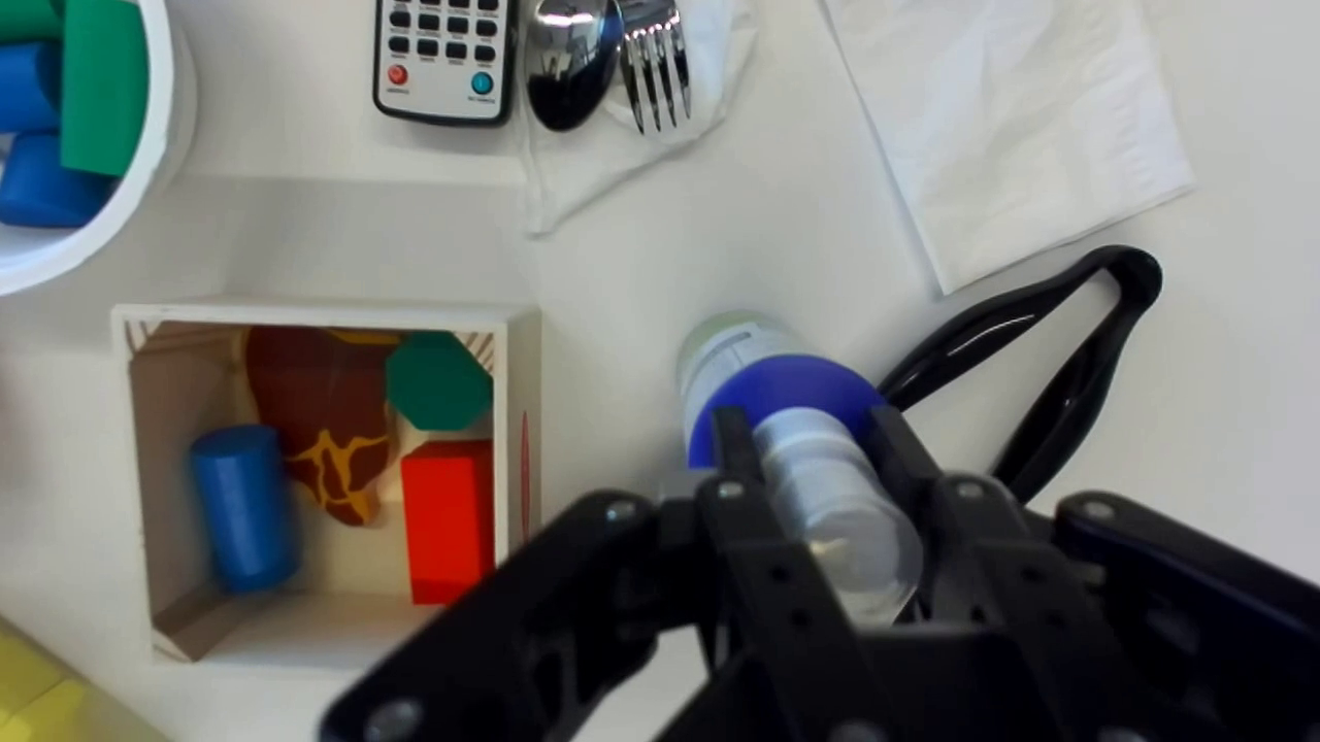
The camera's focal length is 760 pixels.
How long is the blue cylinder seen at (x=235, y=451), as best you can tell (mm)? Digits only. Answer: 65
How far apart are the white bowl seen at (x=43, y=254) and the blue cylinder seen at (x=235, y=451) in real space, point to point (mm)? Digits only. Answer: 90
